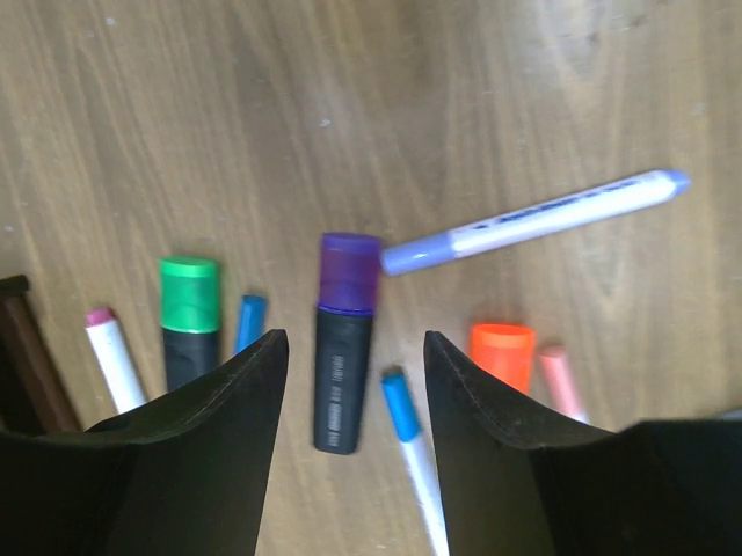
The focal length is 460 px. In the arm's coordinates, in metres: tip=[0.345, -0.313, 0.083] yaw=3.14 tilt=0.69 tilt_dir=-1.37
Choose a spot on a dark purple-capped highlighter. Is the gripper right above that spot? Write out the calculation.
Dark purple-capped highlighter: pixel (349, 265)
Going straight down, the gripper lands at: (379, 302)
Gap right in the image: about -0.012 m
Gap up in the image: about 0.017 m
Image right, in the arm's axes = (cos(yaw), sin(yaw)) = (cos(3.14), sin(3.14)) = (-1.000, 0.002)
Image up, in the arm's axes = (-sin(yaw), cos(yaw)) = (-0.002, -1.000)
Move = gap right * image right + gap up * image up = -0.012 * (-1.000, 0.002) + 0.017 * (-0.002, -1.000) = (0.012, -0.017) m
New position = tip + move = (0.345, -0.313) + (0.012, -0.017) = (0.357, -0.330) m
Distance to move = sqrt(0.012^2 + (-0.017)^2) = 0.021 m
Lined up (within 0.02 m)? 0.021 >= 0.02, so no
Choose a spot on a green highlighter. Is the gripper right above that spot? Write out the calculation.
Green highlighter: pixel (189, 278)
Going straight down, the gripper lands at: (379, 302)
Gap right in the image: about -0.084 m
Gap up in the image: about 0.011 m
Image right, in the arm's axes = (cos(yaw), sin(yaw)) = (cos(3.14), sin(3.14)) = (-1.000, 0.002)
Image up, in the arm's axes = (-sin(yaw), cos(yaw)) = (-0.002, -1.000)
Move = gap right * image right + gap up * image up = -0.084 * (-1.000, 0.002) + 0.011 * (-0.002, -1.000) = (0.084, -0.011) m
New position = tip + move = (0.345, -0.313) + (0.084, -0.011) = (0.429, -0.324) m
Distance to move = sqrt(0.084^2 + (-0.011)^2) = 0.085 m
Lined up (within 0.02 m)? 0.085 >= 0.02, so no
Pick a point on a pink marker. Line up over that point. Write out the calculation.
Pink marker: pixel (558, 373)
Going straight down, the gripper lands at: (379, 302)
Gap right in the image: about 0.079 m
Gap up in the image: about -0.032 m
Image right, in the arm's axes = (cos(yaw), sin(yaw)) = (cos(3.14), sin(3.14)) = (-1.000, 0.002)
Image up, in the arm's axes = (-sin(yaw), cos(yaw)) = (-0.002, -1.000)
Move = gap right * image right + gap up * image up = 0.079 * (-1.000, 0.002) + (-0.032) * (-0.002, -1.000) = (-0.079, 0.032) m
New position = tip + move = (0.345, -0.313) + (-0.079, 0.032) = (0.266, -0.281) m
Distance to move = sqrt((-0.079)^2 + 0.032^2) = 0.085 m
Lined up before the move (within 0.02 m)? 0.085 >= 0.02, so no
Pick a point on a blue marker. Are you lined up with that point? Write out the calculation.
Blue marker: pixel (653, 188)
Going straight down, the gripper lands at: (379, 302)
Gap right in the image: about 0.108 m
Gap up in the image: about 0.048 m
Image right, in the arm's axes = (cos(yaw), sin(yaw)) = (cos(3.14), sin(3.14)) = (-1.000, 0.002)
Image up, in the arm's axes = (-sin(yaw), cos(yaw)) = (-0.002, -1.000)
Move = gap right * image right + gap up * image up = 0.108 * (-1.000, 0.002) + 0.048 * (-0.002, -1.000) = (-0.108, -0.048) m
New position = tip + move = (0.345, -0.313) + (-0.108, -0.048) = (0.237, -0.361) m
Distance to move = sqrt((-0.108)^2 + (-0.048)^2) = 0.118 m
Lined up (within 0.02 m)? 0.118 >= 0.02, so no
